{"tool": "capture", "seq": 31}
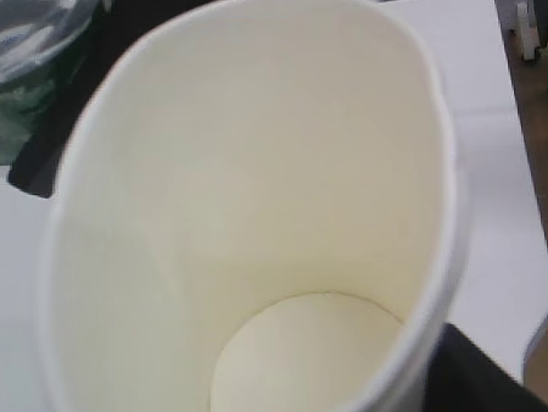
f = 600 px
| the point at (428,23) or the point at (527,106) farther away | point at (527,106) |
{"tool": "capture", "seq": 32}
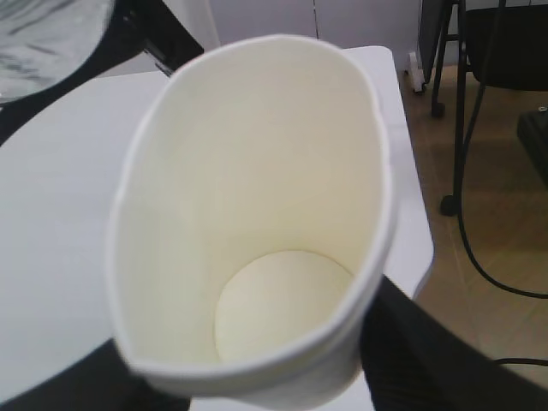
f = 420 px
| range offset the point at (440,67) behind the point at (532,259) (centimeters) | 58.9 |
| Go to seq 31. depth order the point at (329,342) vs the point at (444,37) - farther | point at (444,37) |
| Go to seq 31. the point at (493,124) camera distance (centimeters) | 44.1 |
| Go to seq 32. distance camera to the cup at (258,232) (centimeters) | 14.7 |
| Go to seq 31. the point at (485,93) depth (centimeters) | 47.3 |
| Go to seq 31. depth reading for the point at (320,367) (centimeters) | 14.8 |
